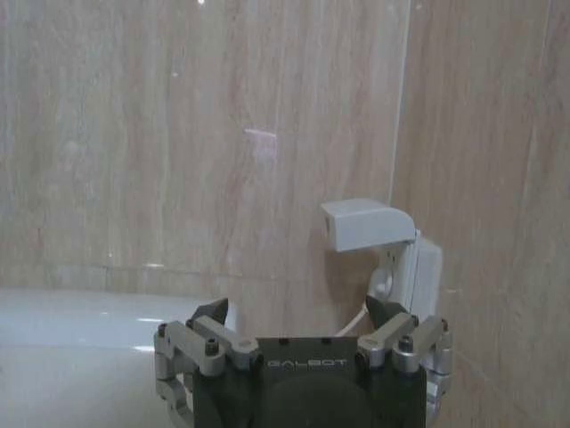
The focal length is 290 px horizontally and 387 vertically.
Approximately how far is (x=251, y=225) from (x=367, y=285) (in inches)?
8.30

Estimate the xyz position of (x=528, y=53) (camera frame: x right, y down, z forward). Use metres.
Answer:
(0.262, -0.139, 0.311)

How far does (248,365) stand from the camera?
0.116 m

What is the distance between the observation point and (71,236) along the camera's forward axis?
0.431 m

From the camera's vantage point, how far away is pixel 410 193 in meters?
0.477

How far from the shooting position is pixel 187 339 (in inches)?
5.20

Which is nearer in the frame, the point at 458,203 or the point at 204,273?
the point at 458,203

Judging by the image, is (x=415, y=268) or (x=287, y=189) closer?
(x=415, y=268)

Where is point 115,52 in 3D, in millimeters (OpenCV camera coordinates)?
(-258, -190, 422)

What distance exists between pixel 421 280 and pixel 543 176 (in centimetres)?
15.7

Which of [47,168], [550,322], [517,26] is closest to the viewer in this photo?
[550,322]

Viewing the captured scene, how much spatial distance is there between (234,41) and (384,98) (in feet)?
0.832

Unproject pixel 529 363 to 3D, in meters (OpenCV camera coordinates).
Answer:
(0.249, 0.109, 0.295)

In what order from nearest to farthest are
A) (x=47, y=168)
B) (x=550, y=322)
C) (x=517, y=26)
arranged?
(x=550, y=322)
(x=517, y=26)
(x=47, y=168)

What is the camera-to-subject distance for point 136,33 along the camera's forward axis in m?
0.426

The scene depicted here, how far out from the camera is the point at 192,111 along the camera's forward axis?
17.31 inches

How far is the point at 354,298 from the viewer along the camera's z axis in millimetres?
488

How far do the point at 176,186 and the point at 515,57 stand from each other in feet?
1.495

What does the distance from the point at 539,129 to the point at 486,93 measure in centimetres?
8.2

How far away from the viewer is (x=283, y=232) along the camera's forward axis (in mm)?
462

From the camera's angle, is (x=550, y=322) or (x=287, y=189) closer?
(x=550, y=322)

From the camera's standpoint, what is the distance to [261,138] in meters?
0.454
